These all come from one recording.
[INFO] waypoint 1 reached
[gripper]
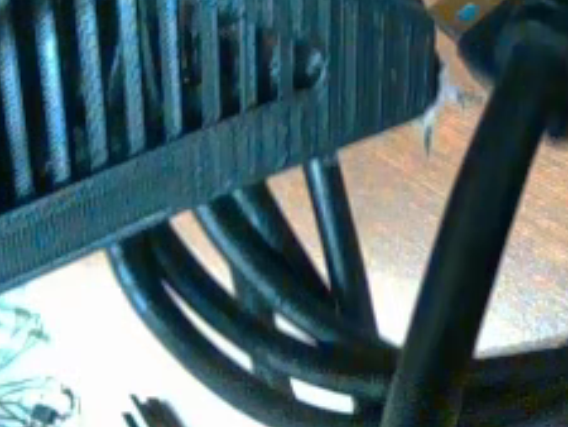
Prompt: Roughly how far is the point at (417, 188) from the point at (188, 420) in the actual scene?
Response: roughly 220 mm

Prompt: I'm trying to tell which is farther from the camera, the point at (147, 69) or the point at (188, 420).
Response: the point at (188, 420)

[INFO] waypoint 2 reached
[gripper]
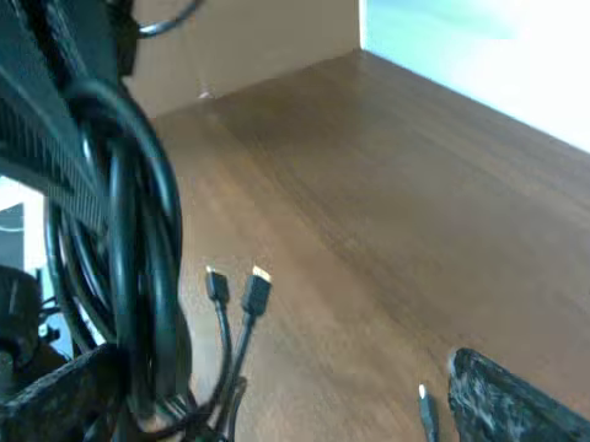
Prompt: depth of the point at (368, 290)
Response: roughly 461 mm

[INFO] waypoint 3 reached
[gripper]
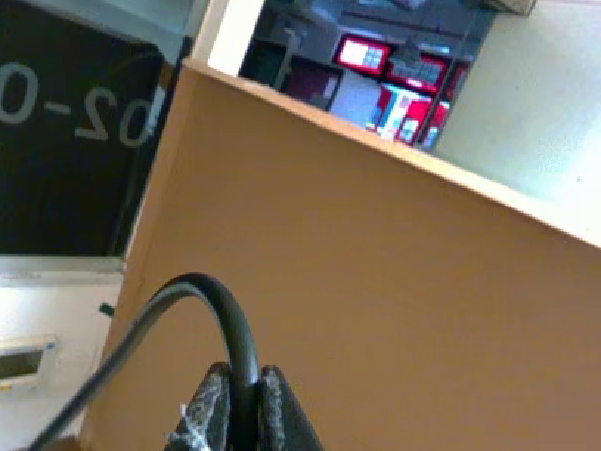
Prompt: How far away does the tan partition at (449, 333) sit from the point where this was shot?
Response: roughly 520 mm

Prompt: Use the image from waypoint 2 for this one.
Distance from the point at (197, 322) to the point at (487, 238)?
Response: roughly 365 mm

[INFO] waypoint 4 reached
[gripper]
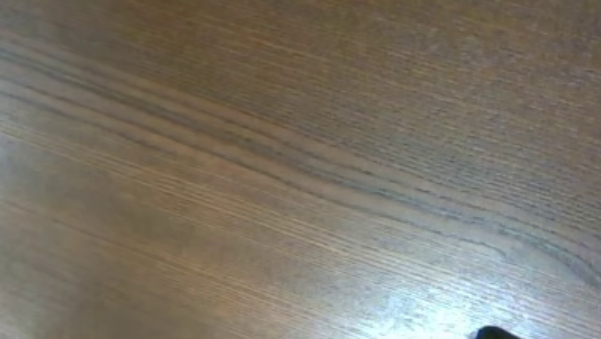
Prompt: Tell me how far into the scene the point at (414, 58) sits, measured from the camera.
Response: roughly 246 mm

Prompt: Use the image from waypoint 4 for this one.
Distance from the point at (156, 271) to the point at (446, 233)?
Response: roughly 165 mm

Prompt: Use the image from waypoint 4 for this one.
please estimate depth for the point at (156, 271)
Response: roughly 299 mm

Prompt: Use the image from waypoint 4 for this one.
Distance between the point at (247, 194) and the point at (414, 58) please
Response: roughly 109 mm

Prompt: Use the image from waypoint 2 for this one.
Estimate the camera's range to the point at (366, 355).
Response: roughly 404 mm

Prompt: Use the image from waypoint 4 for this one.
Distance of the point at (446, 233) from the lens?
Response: roughly 273 mm

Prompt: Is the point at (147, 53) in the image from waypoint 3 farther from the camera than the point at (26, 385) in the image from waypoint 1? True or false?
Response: false

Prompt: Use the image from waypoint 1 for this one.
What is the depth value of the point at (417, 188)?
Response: roughly 436 mm

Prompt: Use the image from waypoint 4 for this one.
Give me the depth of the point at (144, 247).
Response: roughly 294 mm

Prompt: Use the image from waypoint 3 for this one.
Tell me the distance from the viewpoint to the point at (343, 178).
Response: roughly 595 mm

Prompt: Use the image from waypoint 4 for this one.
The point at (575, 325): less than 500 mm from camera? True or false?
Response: true

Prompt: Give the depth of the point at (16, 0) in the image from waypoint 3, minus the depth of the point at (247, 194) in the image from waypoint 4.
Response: 322 mm

